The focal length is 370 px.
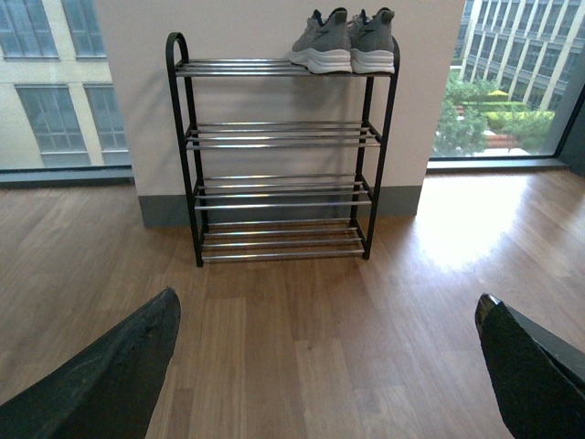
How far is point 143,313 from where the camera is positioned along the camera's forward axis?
8.4cm

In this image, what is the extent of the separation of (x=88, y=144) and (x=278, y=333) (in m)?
1.124

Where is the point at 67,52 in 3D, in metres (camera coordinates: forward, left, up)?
(1.223, 0.762, 0.583)

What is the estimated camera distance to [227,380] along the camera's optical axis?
668 mm

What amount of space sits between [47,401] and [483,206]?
1.379 m

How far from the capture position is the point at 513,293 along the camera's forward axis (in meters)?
0.871

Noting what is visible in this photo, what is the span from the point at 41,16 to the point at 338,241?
1183mm

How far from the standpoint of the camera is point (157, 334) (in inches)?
3.33

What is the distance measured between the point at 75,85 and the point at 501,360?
1542 mm

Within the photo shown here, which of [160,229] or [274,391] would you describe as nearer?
[274,391]

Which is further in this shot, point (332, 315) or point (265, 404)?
point (332, 315)

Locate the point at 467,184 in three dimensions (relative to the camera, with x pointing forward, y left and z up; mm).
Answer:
(1401, -677, 155)

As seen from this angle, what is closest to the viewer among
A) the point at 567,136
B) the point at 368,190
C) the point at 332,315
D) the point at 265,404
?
the point at 265,404

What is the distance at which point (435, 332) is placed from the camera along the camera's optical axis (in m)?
0.767

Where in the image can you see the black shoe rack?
[278, 137]

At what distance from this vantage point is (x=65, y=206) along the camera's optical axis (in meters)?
1.262

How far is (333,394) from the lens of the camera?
0.644 m

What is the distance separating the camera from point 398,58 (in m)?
0.730
